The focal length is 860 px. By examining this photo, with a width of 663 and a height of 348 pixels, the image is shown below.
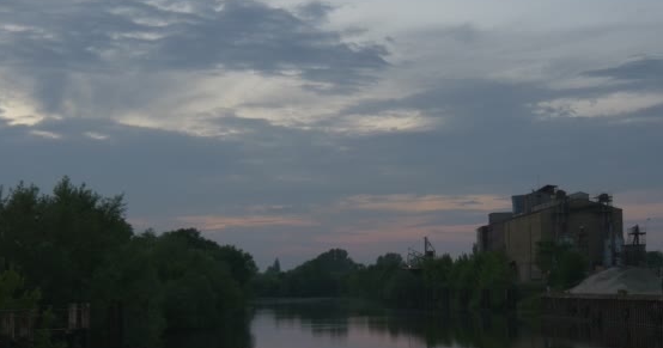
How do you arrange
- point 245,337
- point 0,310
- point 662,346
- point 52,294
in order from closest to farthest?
point 0,310, point 52,294, point 662,346, point 245,337

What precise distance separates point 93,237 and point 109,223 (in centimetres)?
276

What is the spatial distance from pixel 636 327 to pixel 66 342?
5444cm

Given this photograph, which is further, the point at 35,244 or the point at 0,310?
the point at 35,244

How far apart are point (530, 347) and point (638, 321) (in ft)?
62.5

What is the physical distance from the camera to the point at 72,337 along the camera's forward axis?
41.6 meters

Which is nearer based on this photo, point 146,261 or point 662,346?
point 146,261

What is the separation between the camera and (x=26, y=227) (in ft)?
148

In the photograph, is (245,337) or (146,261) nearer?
(146,261)

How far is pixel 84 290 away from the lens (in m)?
45.5

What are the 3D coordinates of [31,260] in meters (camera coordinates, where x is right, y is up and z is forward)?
(-15.32, -4.40, 44.34)

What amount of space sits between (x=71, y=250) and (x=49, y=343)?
9.37 metres

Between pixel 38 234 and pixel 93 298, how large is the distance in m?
4.37

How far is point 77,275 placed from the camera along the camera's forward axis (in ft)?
149

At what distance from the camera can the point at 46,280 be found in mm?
44108

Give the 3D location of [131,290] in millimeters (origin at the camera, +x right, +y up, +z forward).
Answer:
(-11081, -6417, 47918)

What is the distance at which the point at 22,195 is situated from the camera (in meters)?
45.9

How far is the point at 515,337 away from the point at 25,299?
4692 cm

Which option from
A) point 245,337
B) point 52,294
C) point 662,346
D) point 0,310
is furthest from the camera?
point 245,337

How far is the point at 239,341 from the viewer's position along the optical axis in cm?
7188

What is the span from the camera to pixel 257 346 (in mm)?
67738

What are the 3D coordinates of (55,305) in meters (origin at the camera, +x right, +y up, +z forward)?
(-14.19, -6.77, 44.64)

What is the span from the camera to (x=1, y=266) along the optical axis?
42.2 meters
